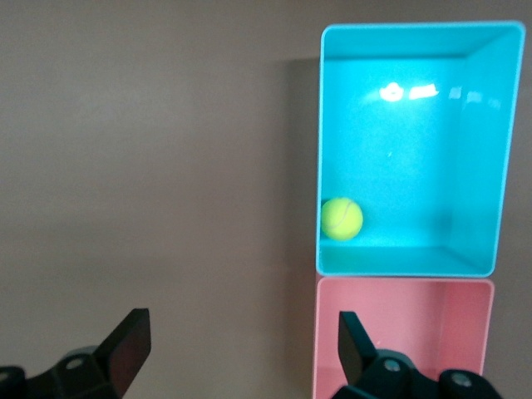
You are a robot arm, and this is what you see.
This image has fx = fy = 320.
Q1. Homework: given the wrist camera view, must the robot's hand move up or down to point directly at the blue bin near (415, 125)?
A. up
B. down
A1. A.

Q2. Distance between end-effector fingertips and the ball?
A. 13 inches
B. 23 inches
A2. A.

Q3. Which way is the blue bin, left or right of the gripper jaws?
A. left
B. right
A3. B.

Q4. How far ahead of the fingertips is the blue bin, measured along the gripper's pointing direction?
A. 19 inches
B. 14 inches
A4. B.

